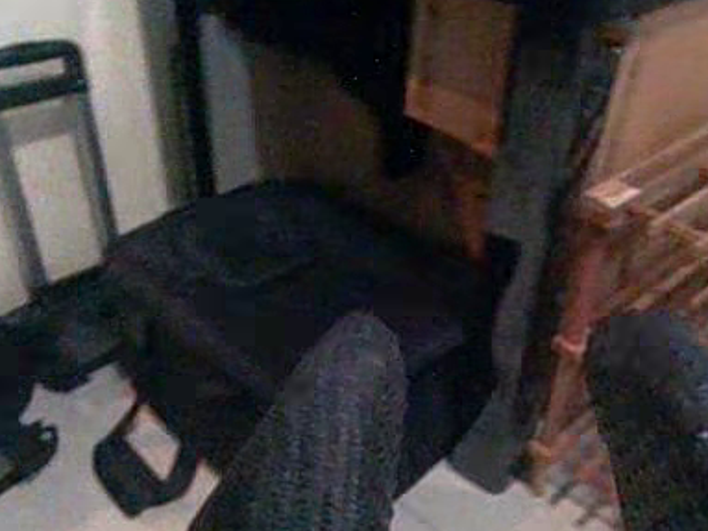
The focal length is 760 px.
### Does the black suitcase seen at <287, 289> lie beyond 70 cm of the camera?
Yes

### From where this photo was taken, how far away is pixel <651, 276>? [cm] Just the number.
83.6

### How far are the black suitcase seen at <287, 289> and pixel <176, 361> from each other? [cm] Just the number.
15.8

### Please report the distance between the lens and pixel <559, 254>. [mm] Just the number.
770

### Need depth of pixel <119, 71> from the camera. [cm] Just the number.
118.1

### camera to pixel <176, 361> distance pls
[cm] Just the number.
93.5

